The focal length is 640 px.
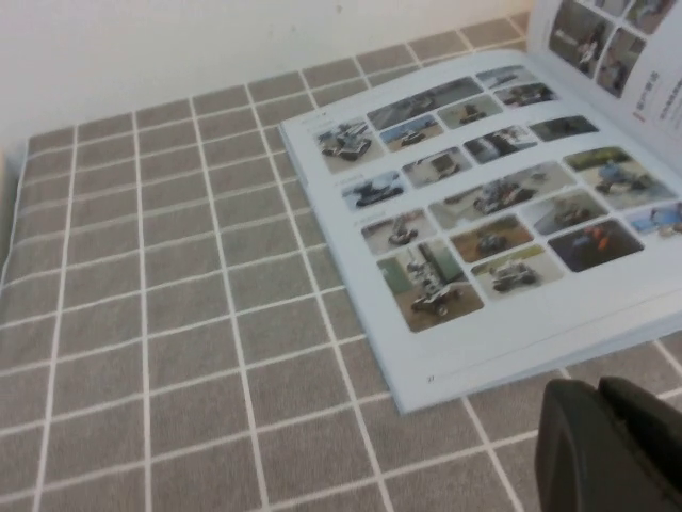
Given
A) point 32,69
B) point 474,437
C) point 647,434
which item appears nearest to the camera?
point 647,434

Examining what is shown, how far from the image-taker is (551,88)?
467 millimetres

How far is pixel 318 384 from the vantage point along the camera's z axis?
31.1cm

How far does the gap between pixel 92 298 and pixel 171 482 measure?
14.5 centimetres

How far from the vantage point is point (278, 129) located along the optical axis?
50.1cm

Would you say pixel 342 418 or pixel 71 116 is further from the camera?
pixel 71 116

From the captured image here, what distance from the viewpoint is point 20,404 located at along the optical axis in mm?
327

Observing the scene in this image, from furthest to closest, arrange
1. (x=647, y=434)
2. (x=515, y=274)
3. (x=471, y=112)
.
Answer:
1. (x=471, y=112)
2. (x=515, y=274)
3. (x=647, y=434)

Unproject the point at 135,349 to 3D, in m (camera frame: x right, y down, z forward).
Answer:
(-0.108, 0.045, 0.346)

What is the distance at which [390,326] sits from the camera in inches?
12.97

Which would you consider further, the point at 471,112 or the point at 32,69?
the point at 32,69

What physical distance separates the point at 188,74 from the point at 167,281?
0.784ft

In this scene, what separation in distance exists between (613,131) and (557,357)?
0.619 feet

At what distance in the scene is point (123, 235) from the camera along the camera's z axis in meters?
0.425

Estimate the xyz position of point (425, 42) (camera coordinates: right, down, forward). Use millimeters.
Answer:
(79, -199, 578)

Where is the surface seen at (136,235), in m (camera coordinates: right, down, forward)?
(-0.131, -0.020, 0.423)

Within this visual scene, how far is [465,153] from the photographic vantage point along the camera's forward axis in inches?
16.58

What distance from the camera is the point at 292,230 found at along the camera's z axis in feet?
1.327

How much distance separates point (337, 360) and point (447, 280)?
0.074m

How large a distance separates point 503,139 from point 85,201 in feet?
0.961

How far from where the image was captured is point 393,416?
0.291 metres

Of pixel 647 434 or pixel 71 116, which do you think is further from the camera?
pixel 71 116

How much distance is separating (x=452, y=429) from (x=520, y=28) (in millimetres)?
420
